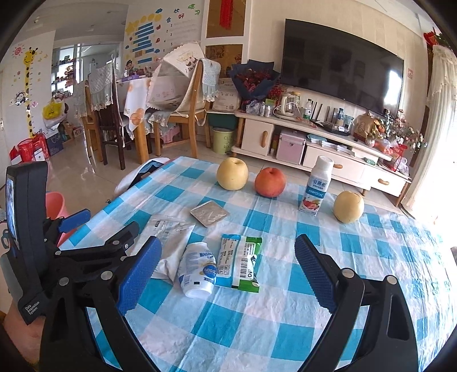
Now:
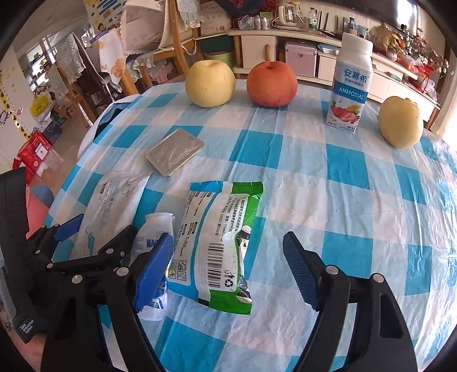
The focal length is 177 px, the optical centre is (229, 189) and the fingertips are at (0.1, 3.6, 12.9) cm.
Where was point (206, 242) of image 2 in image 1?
[239, 257]
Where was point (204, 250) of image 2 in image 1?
[239, 260]
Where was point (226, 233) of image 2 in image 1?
[248, 255]
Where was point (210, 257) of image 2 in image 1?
[242, 263]
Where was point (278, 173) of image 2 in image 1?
[269, 235]
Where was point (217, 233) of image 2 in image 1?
[244, 254]
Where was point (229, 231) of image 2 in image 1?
[249, 254]
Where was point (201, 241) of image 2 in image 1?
[237, 257]
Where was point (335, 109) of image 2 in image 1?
[305, 202]
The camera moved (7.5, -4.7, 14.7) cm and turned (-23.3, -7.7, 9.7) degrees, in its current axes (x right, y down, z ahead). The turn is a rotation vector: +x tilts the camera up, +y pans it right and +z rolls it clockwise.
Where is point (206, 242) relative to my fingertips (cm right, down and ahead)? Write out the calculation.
Same point in image 1: (239, 257)
Lens distortion: too large to triangulate
Estimated depth ≈ 11.8 cm
Right of the camera ≈ -1.6 cm
Down from the camera ≈ 3.7 cm
From the fingertips = (right, down, depth) − fingertips = (-1.6, 3.7, 11.8) − (0.1, 3.6, 12.9) = (-1.7, 0.1, -1.1) cm
Between the fingers? yes
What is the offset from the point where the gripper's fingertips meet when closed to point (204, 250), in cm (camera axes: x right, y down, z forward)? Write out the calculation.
Same point in image 1: (239, 260)
Lens distortion: too large to triangulate
Estimated depth ≈ 11.4 cm
Right of the camera ≈ -1.7 cm
Down from the camera ≈ 4.1 cm
From the fingertips = (right, down, depth) − fingertips = (-1.7, 4.1, 11.4) − (0.1, 3.6, 12.9) = (-1.8, 0.5, -1.5) cm
Between the fingers? yes
